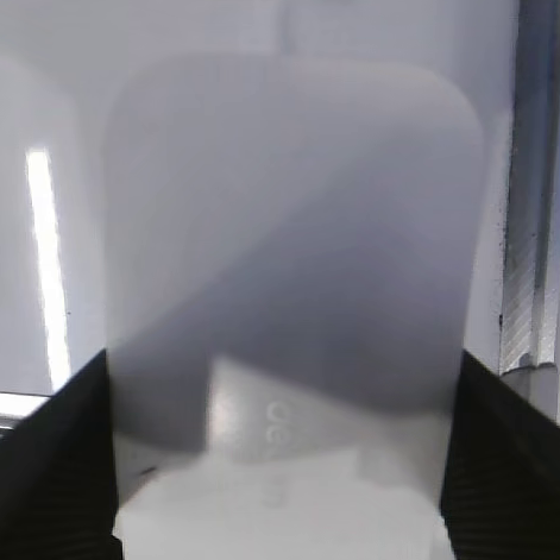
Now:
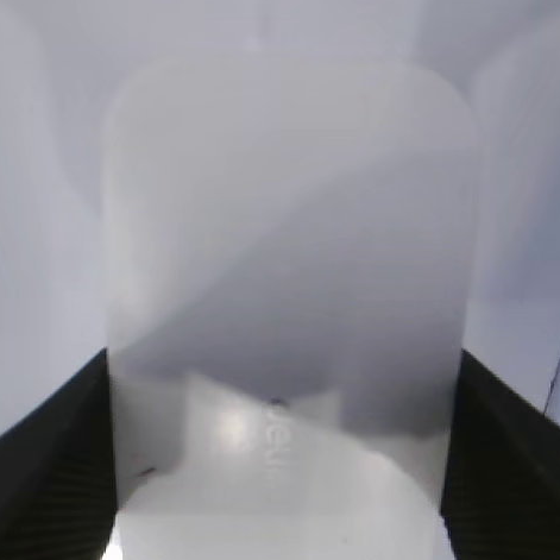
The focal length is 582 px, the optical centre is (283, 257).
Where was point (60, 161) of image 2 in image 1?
out of view
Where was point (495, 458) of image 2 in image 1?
on the gripper
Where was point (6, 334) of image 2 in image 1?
out of view
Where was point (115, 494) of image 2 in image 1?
on the gripper
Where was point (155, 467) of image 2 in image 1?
moved
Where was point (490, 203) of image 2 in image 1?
out of view
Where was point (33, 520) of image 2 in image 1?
on the gripper
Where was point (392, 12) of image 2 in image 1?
out of view
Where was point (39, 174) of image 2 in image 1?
out of view
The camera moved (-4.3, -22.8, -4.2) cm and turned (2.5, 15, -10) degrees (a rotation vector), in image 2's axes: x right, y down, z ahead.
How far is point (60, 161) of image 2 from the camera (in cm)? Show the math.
In image 1: out of view, so can't triangulate
Depth ≈ 21.2 cm
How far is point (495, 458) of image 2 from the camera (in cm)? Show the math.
In image 1: it moves with the camera, so can't triangulate
Depth ≈ 8.5 cm
